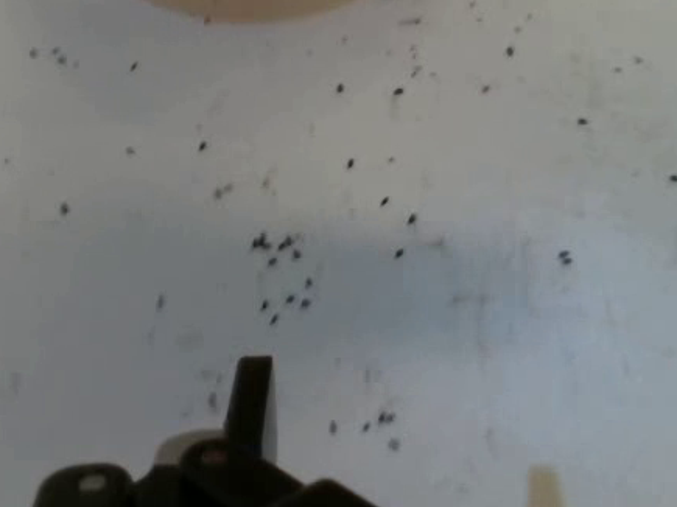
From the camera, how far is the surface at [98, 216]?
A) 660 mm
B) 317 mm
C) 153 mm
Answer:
B
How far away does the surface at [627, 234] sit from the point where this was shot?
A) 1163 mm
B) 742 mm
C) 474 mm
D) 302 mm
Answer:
D
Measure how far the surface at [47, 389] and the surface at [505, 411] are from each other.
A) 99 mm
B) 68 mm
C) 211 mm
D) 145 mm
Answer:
D
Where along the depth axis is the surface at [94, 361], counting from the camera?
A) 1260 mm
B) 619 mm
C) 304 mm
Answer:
C
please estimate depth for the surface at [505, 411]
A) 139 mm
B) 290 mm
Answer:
B
